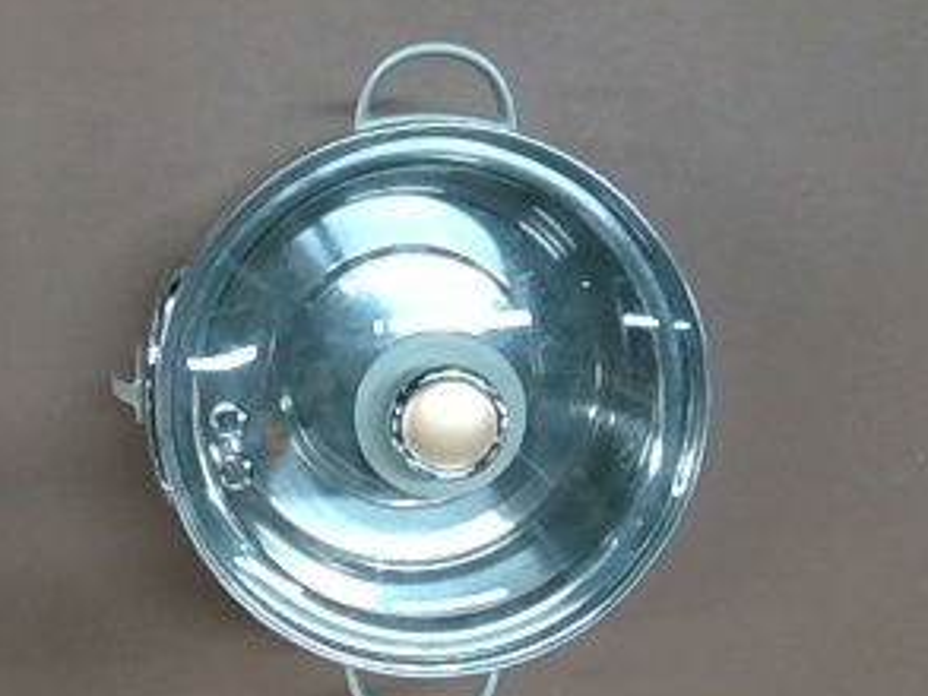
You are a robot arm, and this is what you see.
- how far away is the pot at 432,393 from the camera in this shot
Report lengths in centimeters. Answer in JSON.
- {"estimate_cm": 47.9}
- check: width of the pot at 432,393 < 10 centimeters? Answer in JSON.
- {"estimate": false}
